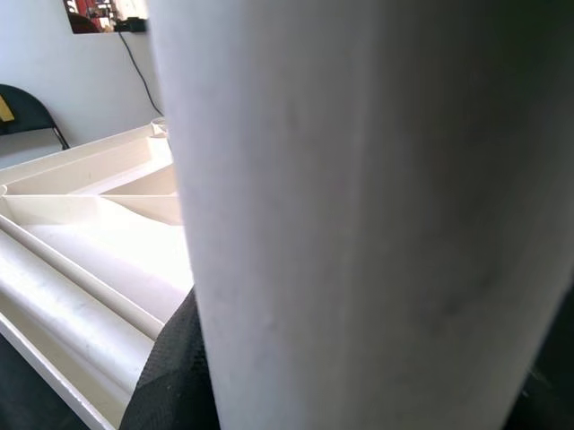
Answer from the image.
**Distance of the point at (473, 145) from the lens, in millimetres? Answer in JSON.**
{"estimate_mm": 43}

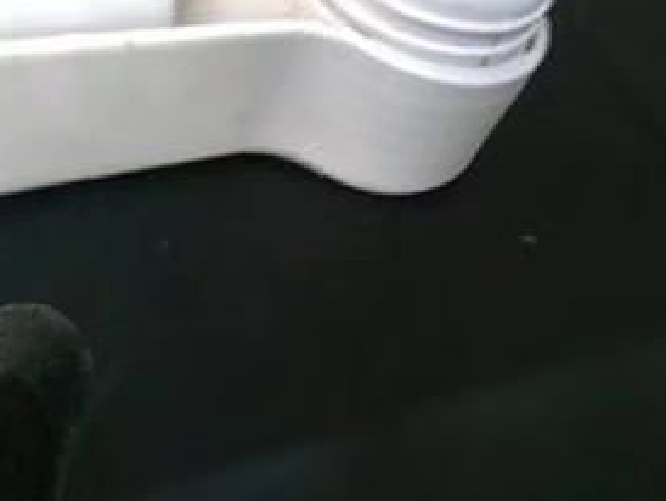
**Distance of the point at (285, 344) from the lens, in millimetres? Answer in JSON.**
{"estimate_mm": 182}

